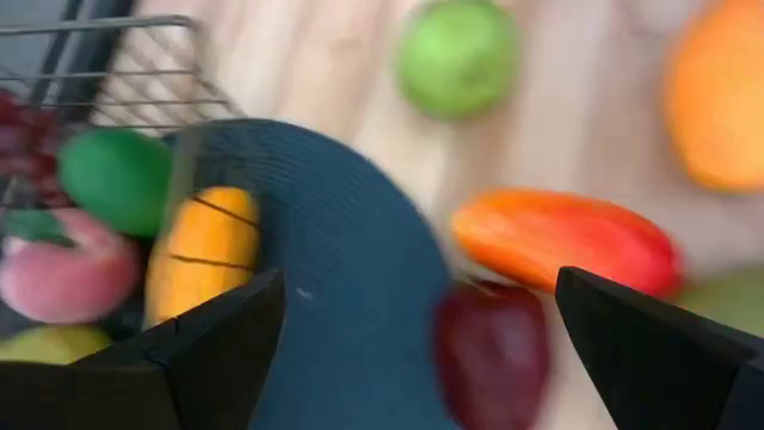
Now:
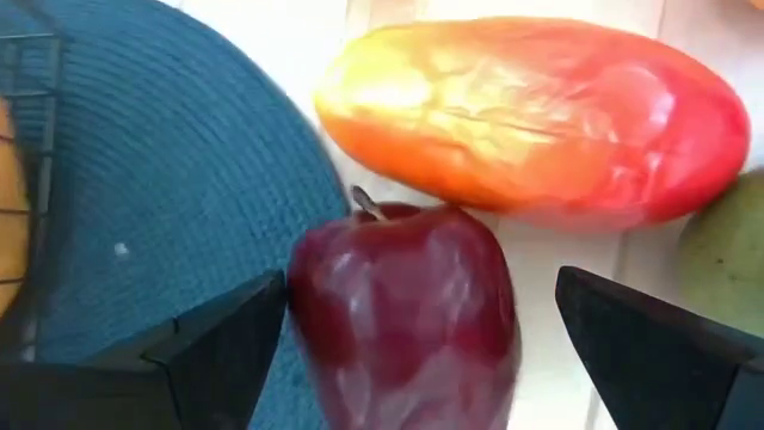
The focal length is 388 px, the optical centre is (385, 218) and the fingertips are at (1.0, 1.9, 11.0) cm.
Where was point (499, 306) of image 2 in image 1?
[547, 341]
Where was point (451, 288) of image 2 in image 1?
[524, 330]
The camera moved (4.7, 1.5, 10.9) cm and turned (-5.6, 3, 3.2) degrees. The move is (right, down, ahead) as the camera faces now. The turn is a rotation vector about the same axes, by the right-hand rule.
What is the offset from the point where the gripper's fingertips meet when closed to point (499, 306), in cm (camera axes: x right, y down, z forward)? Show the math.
Match in image 1: (547, 341)
Lens distortion: small, but there's too little parallax to triangulate reliably
Estimated depth ~ 10.5 cm
Right of the camera = (x - centre x) * depth / focal length = (499 - 385) * 10.5 / 388 = 3.1 cm
Down from the camera = (y - centre y) * depth / focal length = (306 - 218) * 10.5 / 388 = 2.4 cm
Offset = (right, down, depth) - fingertips = (3.1, 2.4, 10.5) - (1.0, 1.9, 11.0) = (2.1, 0.5, -0.5) cm
If I closed now, would that point be between the fingertips? maybe
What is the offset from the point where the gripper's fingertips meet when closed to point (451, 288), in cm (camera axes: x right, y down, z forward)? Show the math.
Match in image 1: (524, 330)
Lens distortion: small
Corrected for the turn = (524, 330) rotated by (5.6, -3, -3.2) degrees = (503, 281)
Shift in x = 503 - 451 = 52 px
Pixels from centre = 503 - 385 = 118 px
Depth = (focal length * move right - pixels from centre * move ahead) / shift = (388 * 4.7 - 118 * 10.9) / 52 = (1823.6 - 1286.2) / 52 = 537.4 / 52 = 10.3 cm
Right of the camera = (x - centre x) * depth / focal length = (451 - 385) * 10.3 / 388 = 1.8 cm
Down from the camera = (y - centre y) * depth / focal length = (288 - 218) * 10.3 / 388 = 1.9 cm
Offset = (right, down, depth) - fingertips = (1.8, 1.9, 10.3) - (1.0, 1.9, 11.0) = (0.8, 0.0, -0.7) cm
If I closed now, would that point be between the fingertips? yes
